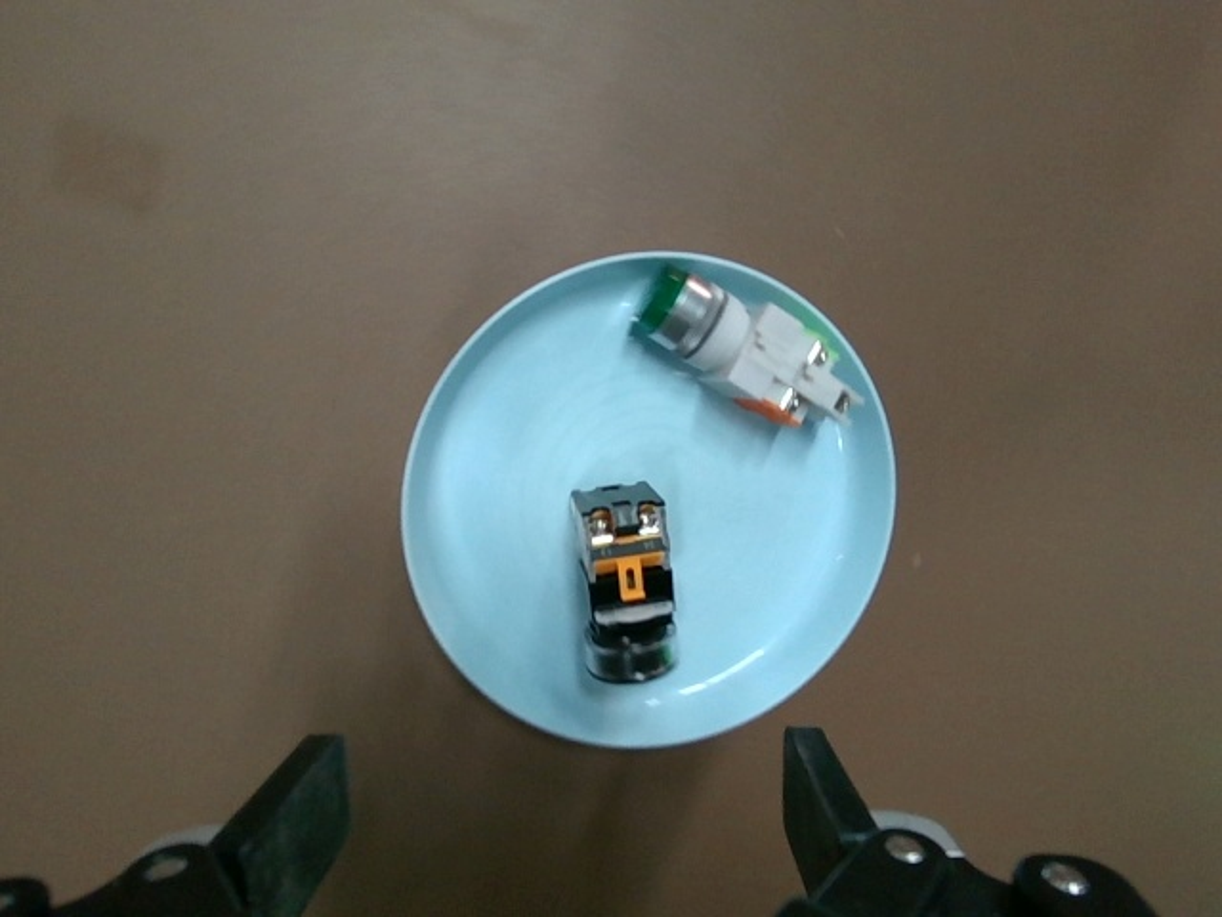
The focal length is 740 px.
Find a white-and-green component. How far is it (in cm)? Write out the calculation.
Location: (747, 350)
Endpoints: (650, 294), (849, 406)
Apparent size = √((849 − 650)² + (406 − 294)²) = 228 px
Physical size ≈ 8.1 cm
Depth = focal length × physical size ÷ apparent size = 740 × 8.1 ÷ 228 = 26.3 cm
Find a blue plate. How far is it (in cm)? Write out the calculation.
Location: (497, 516)
Endpoints: (649, 253), (649, 747)
Apparent size = 747 − 253 = 494 px
Physical size ≈ 18.6 cm
Depth = focal length × physical size ÷ apparent size = 740 × 18.6 ÷ 494 = 27.9 cm
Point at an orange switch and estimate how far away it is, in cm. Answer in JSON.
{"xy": [627, 583], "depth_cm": 25.3}
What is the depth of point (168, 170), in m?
0.236
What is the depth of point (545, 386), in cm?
27.0
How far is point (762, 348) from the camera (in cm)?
24.8
